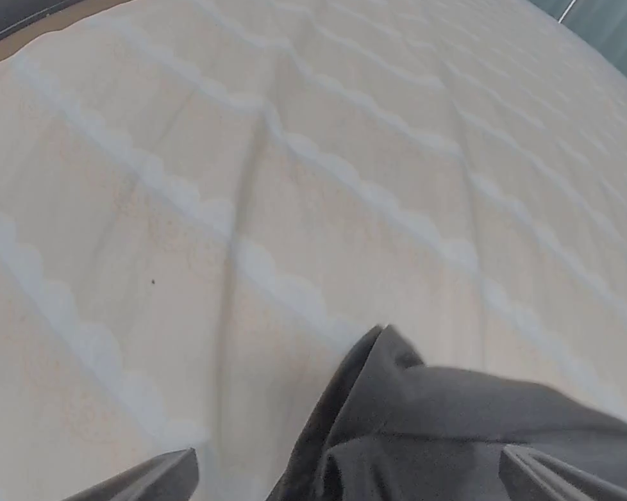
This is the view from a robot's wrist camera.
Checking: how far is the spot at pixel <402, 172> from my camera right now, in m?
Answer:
It's 0.201 m away.
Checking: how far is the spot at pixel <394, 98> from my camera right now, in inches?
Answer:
Somewhere near 9.7 in.
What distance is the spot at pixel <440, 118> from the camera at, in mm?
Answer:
243 mm.
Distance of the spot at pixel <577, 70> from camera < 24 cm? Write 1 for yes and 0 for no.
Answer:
0
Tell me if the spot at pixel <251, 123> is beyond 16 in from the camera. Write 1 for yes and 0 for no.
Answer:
0
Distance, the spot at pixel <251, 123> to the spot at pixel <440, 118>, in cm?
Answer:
Roughly 14.4 cm in a straight line.
